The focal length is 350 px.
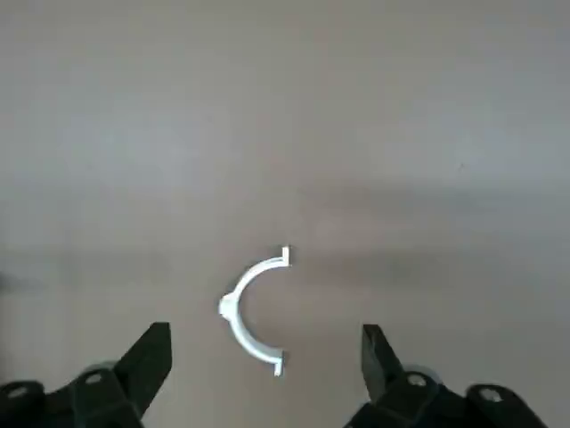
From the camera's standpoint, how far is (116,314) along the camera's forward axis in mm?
394

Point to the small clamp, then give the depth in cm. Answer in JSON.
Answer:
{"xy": [229, 307], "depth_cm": 39.2}

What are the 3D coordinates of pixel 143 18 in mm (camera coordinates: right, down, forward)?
(-149, -210, 358)

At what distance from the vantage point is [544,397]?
412 mm

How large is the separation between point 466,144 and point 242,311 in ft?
1.02

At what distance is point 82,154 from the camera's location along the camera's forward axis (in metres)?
0.37

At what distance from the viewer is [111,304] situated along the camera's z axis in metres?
0.39

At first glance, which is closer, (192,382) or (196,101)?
(196,101)

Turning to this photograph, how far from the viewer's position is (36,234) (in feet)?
1.25

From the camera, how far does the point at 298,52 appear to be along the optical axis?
36.4 centimetres

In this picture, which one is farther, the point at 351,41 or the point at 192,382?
the point at 192,382

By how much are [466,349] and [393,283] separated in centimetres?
12.0

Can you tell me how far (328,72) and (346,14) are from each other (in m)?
0.06

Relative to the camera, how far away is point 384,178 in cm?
38.1

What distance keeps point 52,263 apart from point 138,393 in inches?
13.73

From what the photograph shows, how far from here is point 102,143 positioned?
372mm

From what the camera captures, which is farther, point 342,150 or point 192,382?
point 192,382

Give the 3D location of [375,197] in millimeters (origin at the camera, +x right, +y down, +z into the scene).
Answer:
(98, -24, 383)
